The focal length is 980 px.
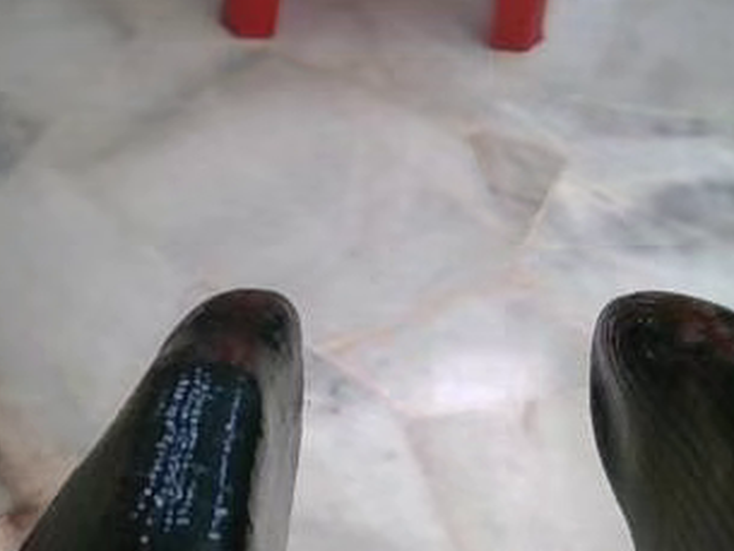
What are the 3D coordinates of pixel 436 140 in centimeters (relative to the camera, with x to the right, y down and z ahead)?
(6.4, -12.6, 93.6)

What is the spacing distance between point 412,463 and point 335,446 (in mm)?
62

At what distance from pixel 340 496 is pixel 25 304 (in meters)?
0.313

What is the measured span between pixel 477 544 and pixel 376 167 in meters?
0.362

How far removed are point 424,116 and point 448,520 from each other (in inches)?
15.68

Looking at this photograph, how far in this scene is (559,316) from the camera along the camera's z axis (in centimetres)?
84.6

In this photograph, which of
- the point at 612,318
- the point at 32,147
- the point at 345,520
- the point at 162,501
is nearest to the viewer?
the point at 162,501

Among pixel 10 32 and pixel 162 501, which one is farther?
pixel 10 32

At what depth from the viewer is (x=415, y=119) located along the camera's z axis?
37.32 inches

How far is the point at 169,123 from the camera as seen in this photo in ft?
3.008

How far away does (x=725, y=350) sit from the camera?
0.075 metres

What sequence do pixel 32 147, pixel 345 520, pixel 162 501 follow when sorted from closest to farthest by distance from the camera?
pixel 162 501 < pixel 345 520 < pixel 32 147

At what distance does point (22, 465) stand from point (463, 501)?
346 mm

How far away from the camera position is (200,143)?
0.909 metres

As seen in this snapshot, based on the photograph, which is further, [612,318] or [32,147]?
[32,147]

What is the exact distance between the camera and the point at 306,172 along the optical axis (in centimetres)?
90.4

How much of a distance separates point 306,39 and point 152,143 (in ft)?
0.649

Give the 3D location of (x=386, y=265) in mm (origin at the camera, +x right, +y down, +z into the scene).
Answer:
(15, -8, 860)

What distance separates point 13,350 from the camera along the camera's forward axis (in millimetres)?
789

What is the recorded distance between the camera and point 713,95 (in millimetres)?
995

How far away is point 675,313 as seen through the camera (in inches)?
3.36

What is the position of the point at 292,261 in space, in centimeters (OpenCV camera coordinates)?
(-6.7, -1.2, 85.4)

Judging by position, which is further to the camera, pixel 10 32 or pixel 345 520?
pixel 10 32
